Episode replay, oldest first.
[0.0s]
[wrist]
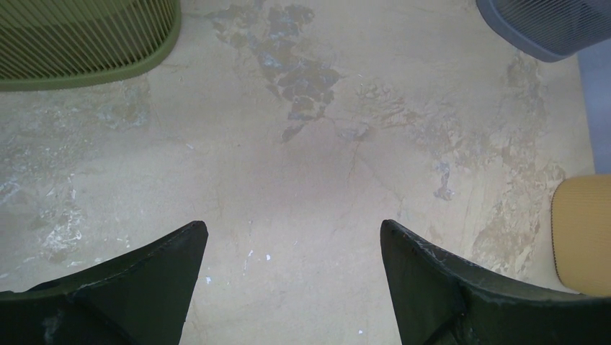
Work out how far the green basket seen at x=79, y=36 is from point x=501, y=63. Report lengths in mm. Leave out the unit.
561
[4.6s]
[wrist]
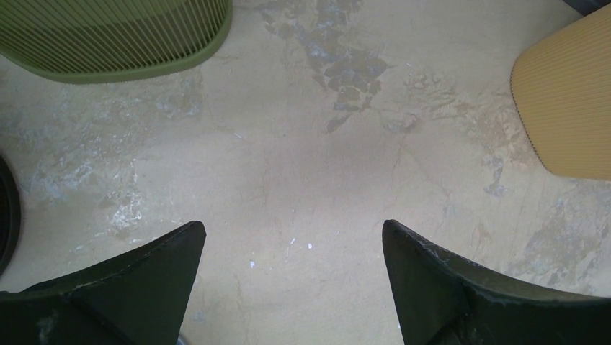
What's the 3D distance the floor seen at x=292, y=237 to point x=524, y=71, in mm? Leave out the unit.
368
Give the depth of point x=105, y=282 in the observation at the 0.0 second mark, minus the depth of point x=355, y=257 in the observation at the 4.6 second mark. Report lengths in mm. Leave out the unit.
-319
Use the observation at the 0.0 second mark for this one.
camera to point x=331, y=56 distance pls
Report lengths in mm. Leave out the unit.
401
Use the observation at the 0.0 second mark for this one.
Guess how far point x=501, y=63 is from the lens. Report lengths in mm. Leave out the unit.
499
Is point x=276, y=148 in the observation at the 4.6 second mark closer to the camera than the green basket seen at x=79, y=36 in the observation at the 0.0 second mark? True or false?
False
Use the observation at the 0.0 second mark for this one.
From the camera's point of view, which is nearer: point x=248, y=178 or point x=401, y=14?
point x=248, y=178
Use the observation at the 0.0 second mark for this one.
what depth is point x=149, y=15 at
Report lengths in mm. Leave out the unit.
266
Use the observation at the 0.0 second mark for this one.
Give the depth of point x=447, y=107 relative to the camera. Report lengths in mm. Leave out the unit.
462
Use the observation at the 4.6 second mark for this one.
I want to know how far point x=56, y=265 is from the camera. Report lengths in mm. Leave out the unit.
325
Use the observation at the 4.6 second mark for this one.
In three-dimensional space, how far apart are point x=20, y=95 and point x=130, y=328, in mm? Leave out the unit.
362
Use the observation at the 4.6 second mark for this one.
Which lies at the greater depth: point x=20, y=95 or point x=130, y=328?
point x=20, y=95
